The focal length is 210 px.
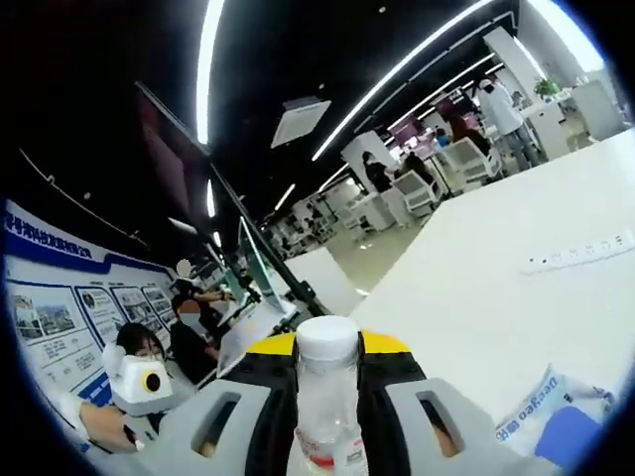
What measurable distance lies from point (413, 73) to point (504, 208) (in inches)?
196.84

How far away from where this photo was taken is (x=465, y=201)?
745mm

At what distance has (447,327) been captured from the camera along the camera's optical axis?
0.313m

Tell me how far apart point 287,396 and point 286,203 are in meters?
5.489

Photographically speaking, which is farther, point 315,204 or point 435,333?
point 315,204

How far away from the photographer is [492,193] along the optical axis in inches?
24.03

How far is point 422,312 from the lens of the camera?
0.402 m

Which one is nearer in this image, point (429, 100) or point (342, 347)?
point (342, 347)

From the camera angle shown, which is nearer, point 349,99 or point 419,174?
point 419,174

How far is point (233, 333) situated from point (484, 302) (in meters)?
0.709

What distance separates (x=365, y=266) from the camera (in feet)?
10.504

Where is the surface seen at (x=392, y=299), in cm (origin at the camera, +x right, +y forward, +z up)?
(17.4, 52.9, -15.5)

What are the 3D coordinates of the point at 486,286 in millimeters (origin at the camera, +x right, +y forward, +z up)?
(315, 321, -87)

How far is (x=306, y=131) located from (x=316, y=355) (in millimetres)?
3834

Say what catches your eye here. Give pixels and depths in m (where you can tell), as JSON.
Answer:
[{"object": "white cap", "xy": [328, 338], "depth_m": 0.101}, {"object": "white power strip", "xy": [579, 254]}, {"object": "blue-printed tissue pack", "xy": [556, 403]}]

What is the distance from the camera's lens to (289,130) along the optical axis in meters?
2.968

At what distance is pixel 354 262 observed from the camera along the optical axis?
3.738 metres

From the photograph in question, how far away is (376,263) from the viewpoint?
9.889 feet
